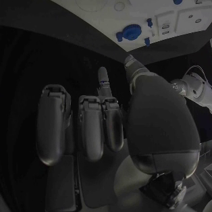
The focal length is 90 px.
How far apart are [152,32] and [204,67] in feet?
4.234

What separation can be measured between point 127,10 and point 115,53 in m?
0.253

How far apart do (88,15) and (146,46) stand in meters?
0.303

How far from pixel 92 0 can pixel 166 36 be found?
0.307 metres

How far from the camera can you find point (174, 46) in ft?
1.130

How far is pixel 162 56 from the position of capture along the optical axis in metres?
0.499

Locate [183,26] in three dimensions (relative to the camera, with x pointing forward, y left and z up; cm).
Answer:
(17.6, -25.7, 20.8)

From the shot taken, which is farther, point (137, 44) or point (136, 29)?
point (137, 44)

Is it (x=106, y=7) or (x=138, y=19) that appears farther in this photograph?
(x=138, y=19)

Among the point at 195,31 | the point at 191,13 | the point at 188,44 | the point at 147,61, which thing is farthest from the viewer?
the point at 147,61

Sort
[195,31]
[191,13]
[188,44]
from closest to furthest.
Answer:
1. [191,13]
2. [195,31]
3. [188,44]

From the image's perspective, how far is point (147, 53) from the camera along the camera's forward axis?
17.31 inches

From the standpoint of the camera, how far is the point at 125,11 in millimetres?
156

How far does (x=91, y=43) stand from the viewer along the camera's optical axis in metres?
0.291

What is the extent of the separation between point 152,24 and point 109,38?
15.0cm

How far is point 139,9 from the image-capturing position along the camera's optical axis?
0.476ft

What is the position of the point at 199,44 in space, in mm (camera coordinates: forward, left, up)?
(296, -563, 281)

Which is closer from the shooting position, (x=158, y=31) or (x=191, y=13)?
(x=191, y=13)

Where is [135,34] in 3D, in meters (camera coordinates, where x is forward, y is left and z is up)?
(0.229, -0.086, 0.174)

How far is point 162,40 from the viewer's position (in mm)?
291

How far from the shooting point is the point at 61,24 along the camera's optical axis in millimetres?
177

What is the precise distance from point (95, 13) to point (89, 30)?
2.69 inches

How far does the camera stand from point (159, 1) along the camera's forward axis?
0.371ft
